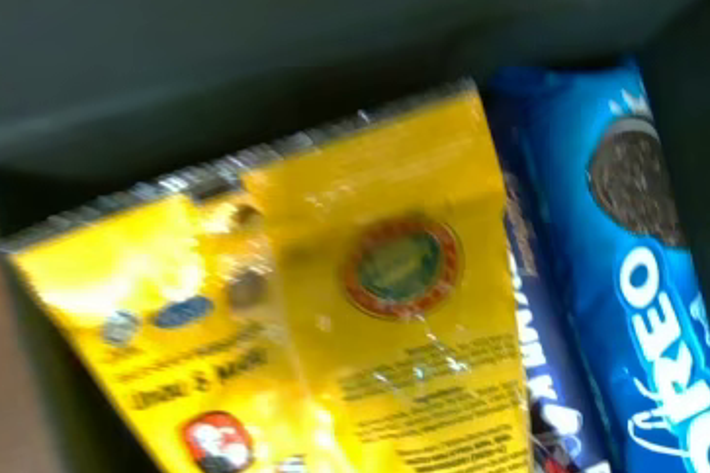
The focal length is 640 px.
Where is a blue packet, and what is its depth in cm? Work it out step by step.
Position in the image: (570, 118)
Opposite edges: (579, 342), (703, 306)
Size in pixels = sqrt((703 - 579)^2 + (342 - 306)^2) = 129 px
True size ≈ 4.0 cm
Distance = focal length * true size / size in pixels = 640 * 4.0 / 129 = 19.8 cm
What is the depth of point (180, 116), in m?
0.158
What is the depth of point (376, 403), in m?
0.142
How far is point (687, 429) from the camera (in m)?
0.200
